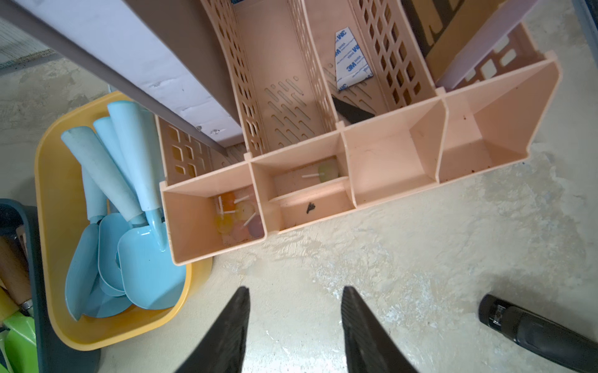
In the photo, the yellow plastic bin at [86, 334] is found to the left of the gripper.
Along the tool axis, the yellow plastic bin sits beyond the tool tip by 65 millimeters.
